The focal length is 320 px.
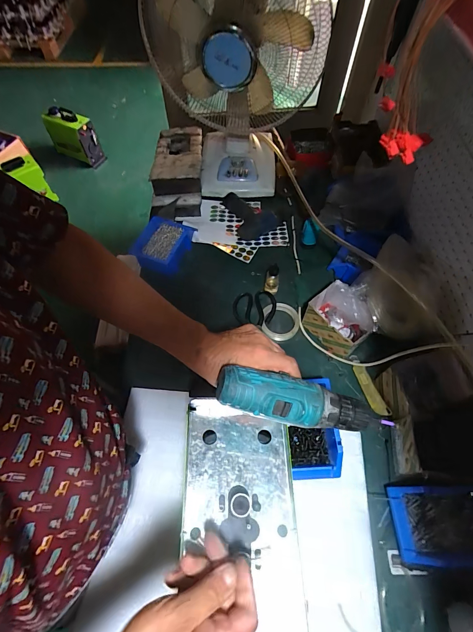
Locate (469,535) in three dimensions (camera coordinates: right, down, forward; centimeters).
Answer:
(41.5, 39.0, 56.3)

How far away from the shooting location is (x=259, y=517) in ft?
1.293

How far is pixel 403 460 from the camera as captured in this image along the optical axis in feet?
1.960

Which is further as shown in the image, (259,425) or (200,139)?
(200,139)

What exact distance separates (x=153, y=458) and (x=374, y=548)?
17.60 inches

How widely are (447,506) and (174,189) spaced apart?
97.9 centimetres

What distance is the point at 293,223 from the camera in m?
0.964

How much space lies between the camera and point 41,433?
26.4 cm

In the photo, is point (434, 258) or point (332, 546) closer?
point (332, 546)

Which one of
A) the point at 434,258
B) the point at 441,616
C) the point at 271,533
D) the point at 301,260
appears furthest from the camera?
the point at 301,260

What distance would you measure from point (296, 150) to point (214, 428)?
1039mm

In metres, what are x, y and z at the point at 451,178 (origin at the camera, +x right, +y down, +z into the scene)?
(0.471, -0.299, 0.692)

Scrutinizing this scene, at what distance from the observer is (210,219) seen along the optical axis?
95.8cm

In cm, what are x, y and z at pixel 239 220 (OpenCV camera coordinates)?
(1.0, -29.0, 96.1)

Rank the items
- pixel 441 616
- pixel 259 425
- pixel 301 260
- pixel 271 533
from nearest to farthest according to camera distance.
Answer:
pixel 271 533
pixel 259 425
pixel 441 616
pixel 301 260

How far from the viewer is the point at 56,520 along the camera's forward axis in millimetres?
280

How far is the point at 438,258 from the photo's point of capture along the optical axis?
73.5 centimetres

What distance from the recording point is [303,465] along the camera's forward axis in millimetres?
608

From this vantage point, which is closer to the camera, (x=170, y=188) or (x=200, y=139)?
(x=170, y=188)

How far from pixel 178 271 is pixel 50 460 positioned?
61.4 cm

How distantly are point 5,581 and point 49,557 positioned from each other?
0.074 metres

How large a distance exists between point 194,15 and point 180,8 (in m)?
0.032

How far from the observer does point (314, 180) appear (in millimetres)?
1044
